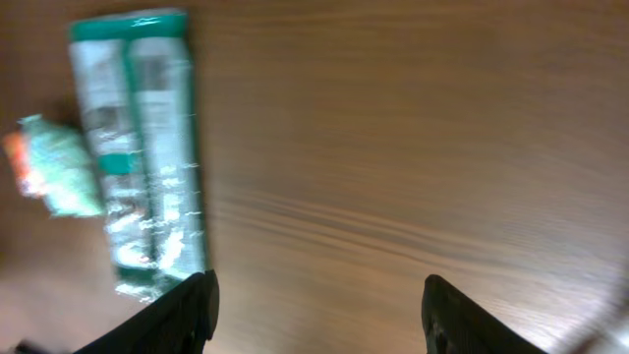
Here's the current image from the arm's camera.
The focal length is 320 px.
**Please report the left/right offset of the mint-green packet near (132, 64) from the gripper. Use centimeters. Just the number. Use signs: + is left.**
17.0

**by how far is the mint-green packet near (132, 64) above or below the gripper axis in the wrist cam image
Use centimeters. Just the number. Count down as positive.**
-4.3

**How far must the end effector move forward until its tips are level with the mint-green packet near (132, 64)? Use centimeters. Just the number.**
23.9

